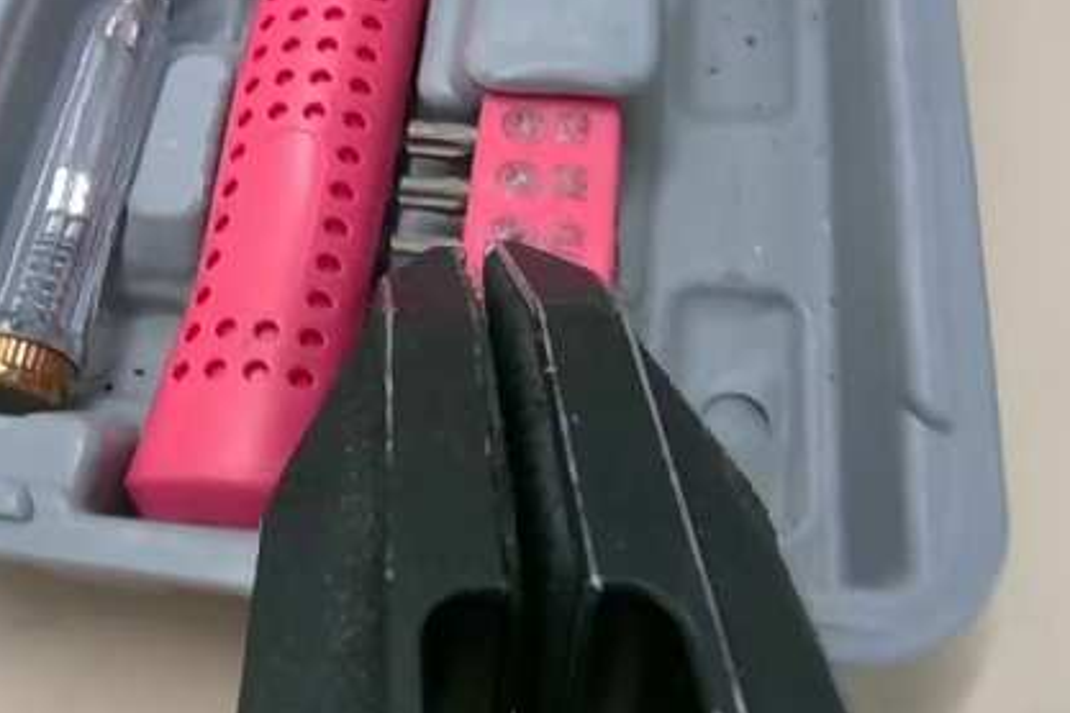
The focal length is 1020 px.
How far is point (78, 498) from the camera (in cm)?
10.1
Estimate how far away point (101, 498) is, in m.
0.103
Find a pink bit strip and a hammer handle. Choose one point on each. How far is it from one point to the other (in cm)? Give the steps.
Pink bit strip: at (537, 173), depth ~ 11.3 cm
Hammer handle: at (296, 157), depth ~ 11.5 cm
Difference in the image plane ~ 2.7 cm
Depth difference = 11.5 - 11.3 = 0.2 cm
Distance = sqrt(difference in the image plane**2 + depth difference**2) = sqrt(2.7**2 + 0.2**2) = 2.7 cm
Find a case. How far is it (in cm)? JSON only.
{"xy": [883, 332], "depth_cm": 10.2}
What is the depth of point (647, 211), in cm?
12.1
